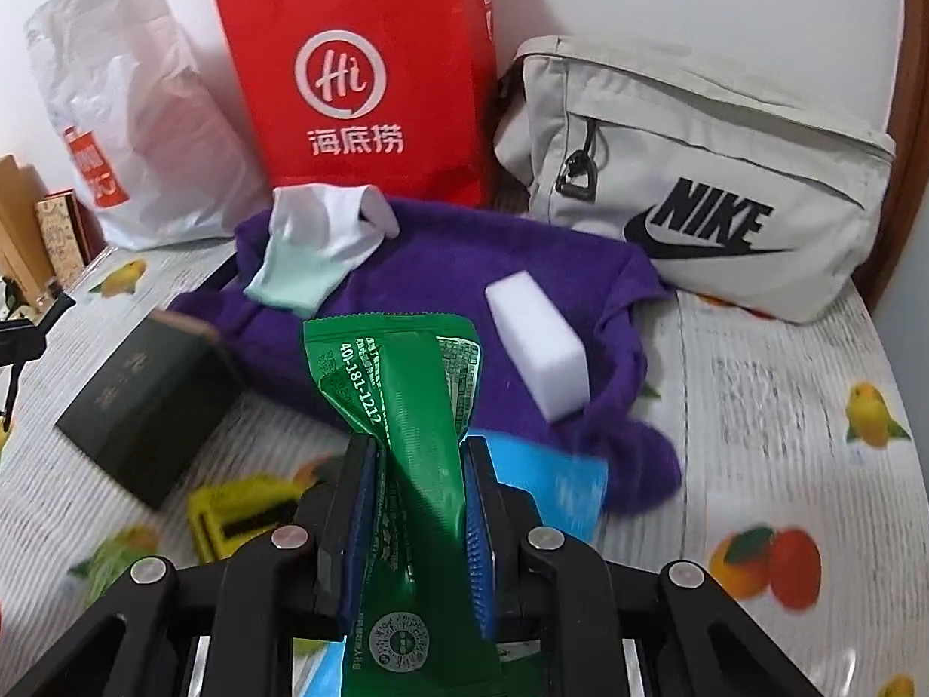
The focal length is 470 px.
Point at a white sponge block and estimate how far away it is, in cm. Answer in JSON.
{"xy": [548, 353], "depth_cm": 23.9}
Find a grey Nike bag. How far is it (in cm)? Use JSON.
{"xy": [749, 190], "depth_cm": 26.6}
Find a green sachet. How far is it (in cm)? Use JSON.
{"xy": [401, 377], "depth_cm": 12.2}
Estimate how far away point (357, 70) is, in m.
0.350
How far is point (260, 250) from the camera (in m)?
0.401
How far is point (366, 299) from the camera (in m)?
0.374
